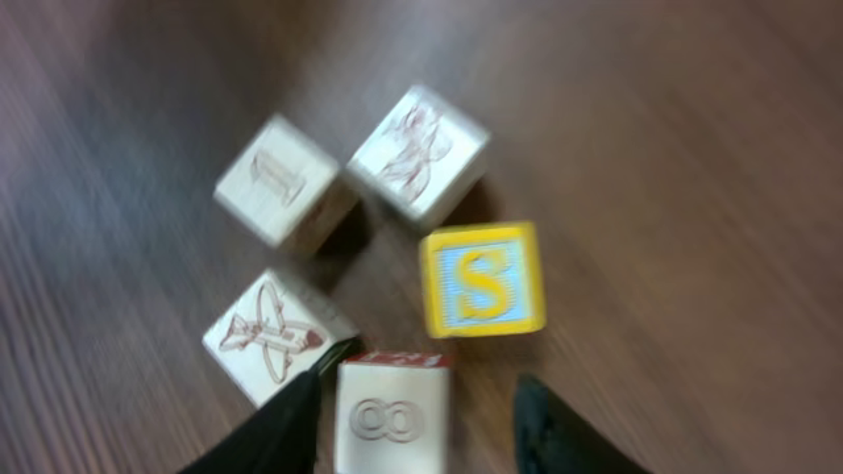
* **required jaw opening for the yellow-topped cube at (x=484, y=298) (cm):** 3.2
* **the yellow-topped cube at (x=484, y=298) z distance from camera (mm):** 119
